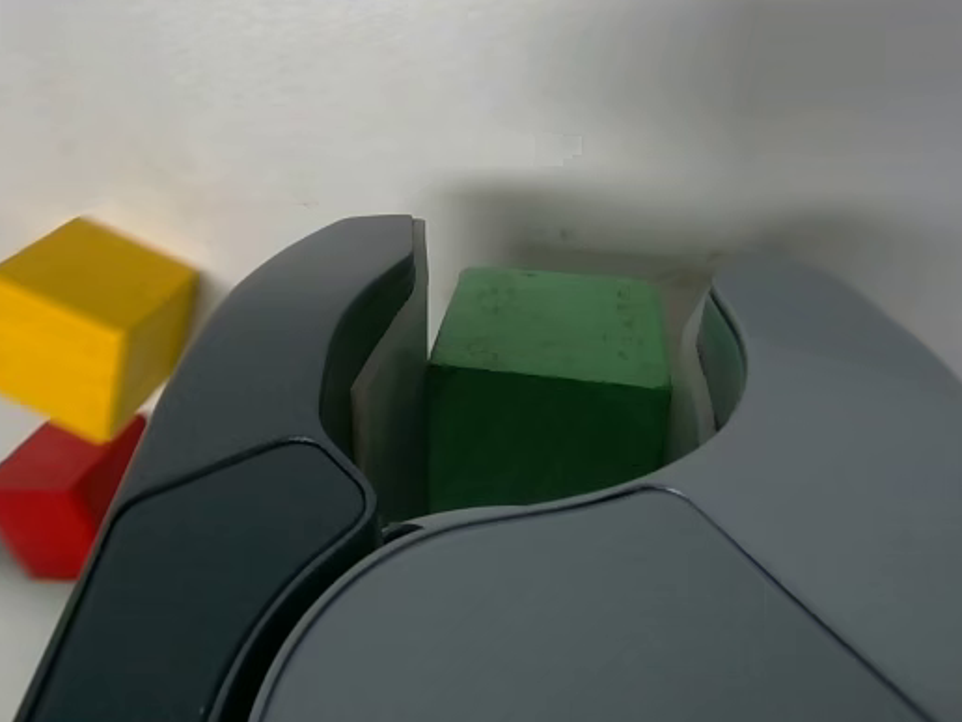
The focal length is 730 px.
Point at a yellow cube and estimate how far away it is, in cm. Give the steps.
Position in the image: (86, 306)
Opposite edges: (38, 409), (119, 235)
Apparent size = √((119 - 38)² + (409 - 235)²) = 192 px
Actual size ≈ 5.5 cm
Depth = focal length × actual size / apparent size = 730 × 5.5 / 192 = 20.9 cm
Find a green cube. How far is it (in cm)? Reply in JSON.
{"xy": [547, 362], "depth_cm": 11.4}
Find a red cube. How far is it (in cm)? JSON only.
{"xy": [45, 500], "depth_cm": 22.9}
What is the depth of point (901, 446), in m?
0.068
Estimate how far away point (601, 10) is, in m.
0.159
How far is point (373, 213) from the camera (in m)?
0.197
